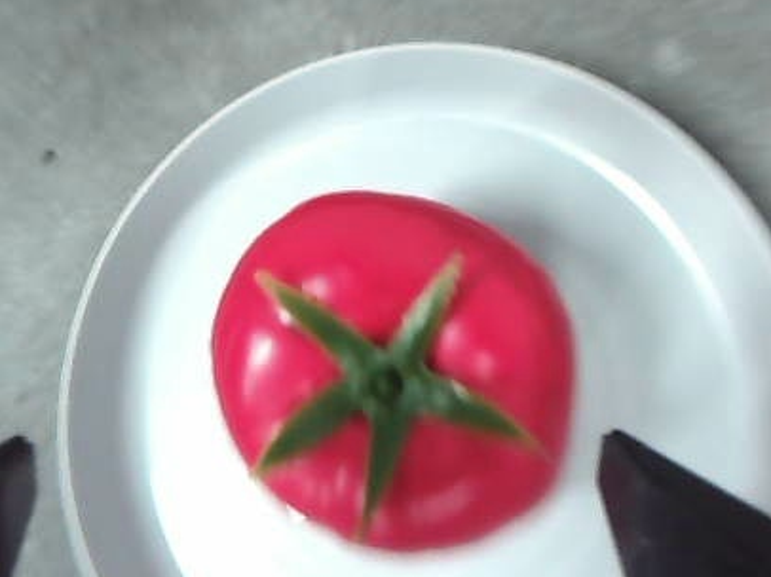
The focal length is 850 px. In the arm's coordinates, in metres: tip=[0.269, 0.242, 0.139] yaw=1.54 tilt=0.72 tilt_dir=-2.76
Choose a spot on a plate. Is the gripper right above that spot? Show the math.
Plate: at (682, 259)
Going straight down, the gripper lands at: (393, 471)
Gap right in the picture: about 0.059 m
Gap up in the picture: about 0.053 m
Picture right, in the arm's axes = (cos(yaw), sin(yaw)) = (cos(1.54), sin(1.54)) = (0.031, 1.000)
Picture up, in the arm's axes = (-sin(yaw), cos(yaw)) = (-1.000, 0.031)
Move = gap right * picture right + gap up * picture up = 0.059 * (0.031, 1.000) + 0.053 * (-1.000, 0.031) = (-0.051, 0.061) m
Goal = tip + move = (0.269, 0.242) + (-0.051, 0.061) = (0.218, 0.303) m
Distance to move = sqrt((-0.051)^2 + 0.061^2) = 0.080 m
Lined up (within 0.02 m)? 0.080 >= 0.02, so no
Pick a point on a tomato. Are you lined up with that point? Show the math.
Tomato: at (394, 369)
Going straight down, the gripper lands at: (393, 471)
Gap right in the picture: about 0.000 m
Gap up in the picture: about 0.019 m
Picture right, in the arm's axes = (cos(yaw), sin(yaw)) = (cos(1.54), sin(1.54)) = (0.031, 1.000)
Picture up, in the arm's axes = (-sin(yaw), cos(yaw)) = (-1.000, 0.031)
Move = gap right * picture right + gap up * picture up = 0.000 * (0.031, 1.000) + 0.019 * (-1.000, 0.031) = (-0.019, 0.001) m
Goal = tip + move = (0.269, 0.242) + (-0.019, 0.001) = (0.250, 0.243) m
Distance to move = sqrt((-0.019)^2 + 0.001^2) = 0.019 m
Lined up (within 0.02 m)? 0.019 < 0.02, so yes
